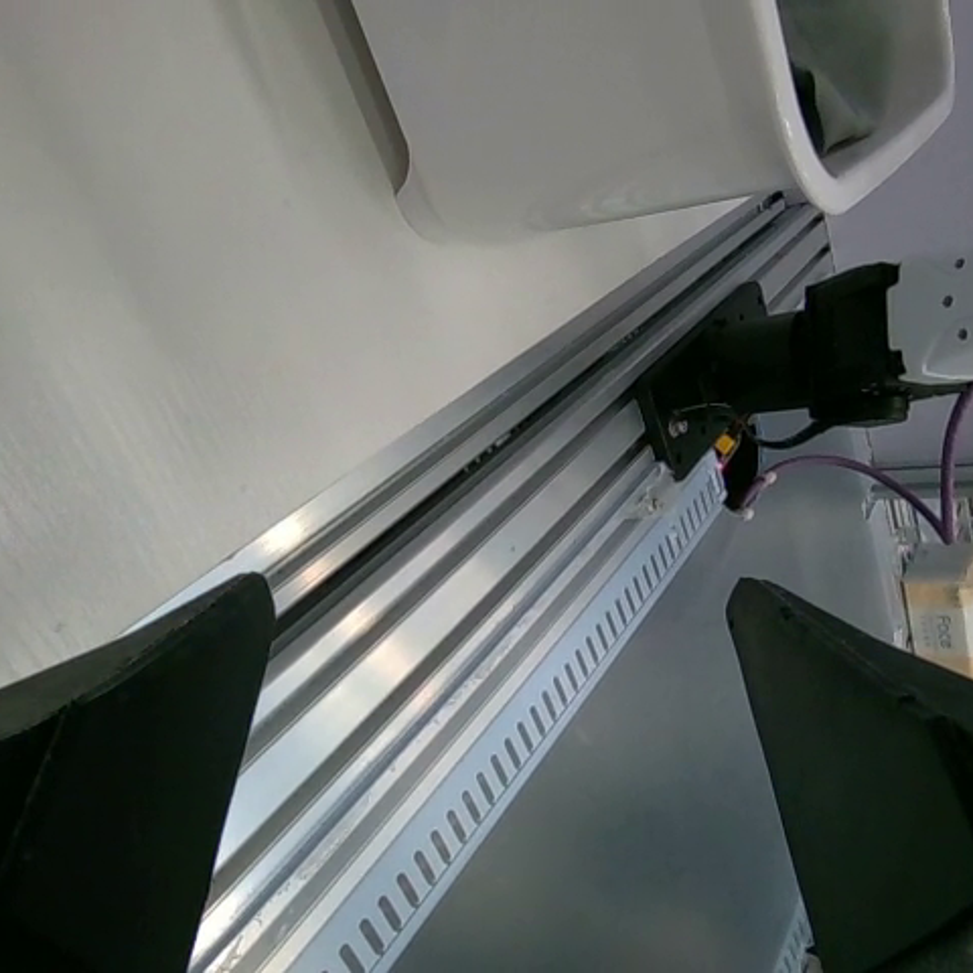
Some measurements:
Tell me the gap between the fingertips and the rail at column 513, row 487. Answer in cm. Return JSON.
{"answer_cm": 23.0}
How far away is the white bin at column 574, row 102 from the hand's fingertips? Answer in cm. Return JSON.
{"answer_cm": 18.2}
